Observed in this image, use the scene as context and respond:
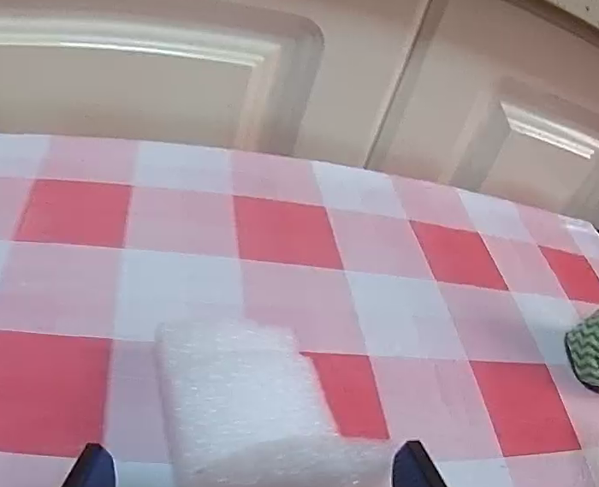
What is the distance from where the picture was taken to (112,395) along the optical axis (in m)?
0.184

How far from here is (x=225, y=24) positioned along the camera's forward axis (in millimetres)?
307

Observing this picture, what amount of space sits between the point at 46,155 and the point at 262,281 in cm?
15.6

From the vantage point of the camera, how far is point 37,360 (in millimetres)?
185

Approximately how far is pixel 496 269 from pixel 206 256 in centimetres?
18.6

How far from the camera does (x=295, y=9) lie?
30.5cm

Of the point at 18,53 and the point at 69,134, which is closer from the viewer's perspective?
the point at 18,53

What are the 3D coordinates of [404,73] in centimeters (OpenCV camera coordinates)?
(7.2, -11.8, 34.5)

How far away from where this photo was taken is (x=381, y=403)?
8.55 inches

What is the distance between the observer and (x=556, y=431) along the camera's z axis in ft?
0.764

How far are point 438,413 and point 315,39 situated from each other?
23.4 cm

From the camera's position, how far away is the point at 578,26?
322 millimetres

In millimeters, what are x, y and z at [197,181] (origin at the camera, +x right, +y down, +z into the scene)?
(-59, -37, 305)

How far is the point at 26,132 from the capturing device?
1.067ft

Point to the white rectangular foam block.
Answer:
(257, 436)

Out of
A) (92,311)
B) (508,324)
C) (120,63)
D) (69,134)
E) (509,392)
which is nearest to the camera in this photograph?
(92,311)

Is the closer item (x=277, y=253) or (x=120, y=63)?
(x=277, y=253)

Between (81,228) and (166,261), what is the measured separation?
0.158 feet
